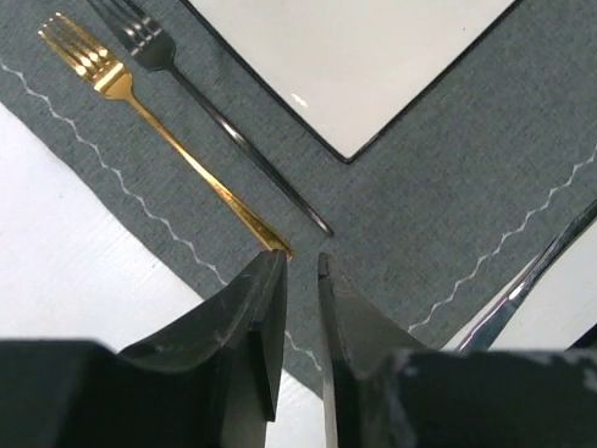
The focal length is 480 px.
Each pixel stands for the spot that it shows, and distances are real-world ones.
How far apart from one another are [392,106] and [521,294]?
15.9 cm

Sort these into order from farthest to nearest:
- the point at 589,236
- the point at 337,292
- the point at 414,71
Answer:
1. the point at 589,236
2. the point at 414,71
3. the point at 337,292

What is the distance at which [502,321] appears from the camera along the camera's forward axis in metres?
0.331

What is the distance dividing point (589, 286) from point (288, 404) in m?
0.227

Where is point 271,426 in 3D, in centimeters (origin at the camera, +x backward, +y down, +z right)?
(-34.1, 14.3, -1.9)

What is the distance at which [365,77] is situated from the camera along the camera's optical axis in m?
0.301

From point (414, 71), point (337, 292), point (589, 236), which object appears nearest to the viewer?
point (337, 292)

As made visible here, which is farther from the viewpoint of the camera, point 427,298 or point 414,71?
point 427,298

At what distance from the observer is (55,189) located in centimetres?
32.5

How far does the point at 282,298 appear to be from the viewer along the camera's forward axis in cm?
14.5

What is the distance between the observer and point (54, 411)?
3.2 centimetres

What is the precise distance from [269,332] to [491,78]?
27.6 cm

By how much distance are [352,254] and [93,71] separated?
21.0 centimetres

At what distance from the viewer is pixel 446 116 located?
12.47 inches

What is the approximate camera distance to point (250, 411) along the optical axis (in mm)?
85

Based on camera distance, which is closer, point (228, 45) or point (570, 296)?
point (228, 45)

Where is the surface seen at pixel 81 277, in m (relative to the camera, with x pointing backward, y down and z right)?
(-0.331, 0.036, -0.148)

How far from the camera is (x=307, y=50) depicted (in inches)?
11.88

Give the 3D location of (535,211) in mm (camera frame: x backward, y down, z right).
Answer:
(-322, -8, 163)

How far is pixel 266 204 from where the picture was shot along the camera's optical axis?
324 millimetres

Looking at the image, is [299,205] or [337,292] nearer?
[337,292]

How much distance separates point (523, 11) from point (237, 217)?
0.779ft

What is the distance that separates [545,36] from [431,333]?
0.714 feet
